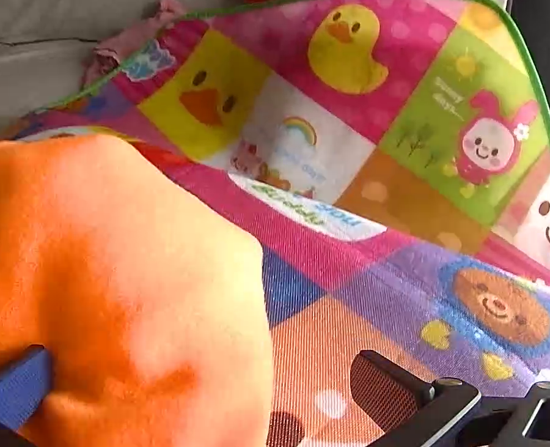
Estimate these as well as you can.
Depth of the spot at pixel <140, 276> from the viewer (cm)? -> Approximately 13.5 centimeters.
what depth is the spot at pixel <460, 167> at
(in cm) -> Estimated at 57.0 centimeters.
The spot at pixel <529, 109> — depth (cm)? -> Roughly 51.7 centimeters from the viewpoint.
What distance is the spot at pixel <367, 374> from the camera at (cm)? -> It's roughly 12.4 centimeters from the lens.
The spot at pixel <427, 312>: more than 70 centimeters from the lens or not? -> no
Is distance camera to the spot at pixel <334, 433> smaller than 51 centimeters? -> yes
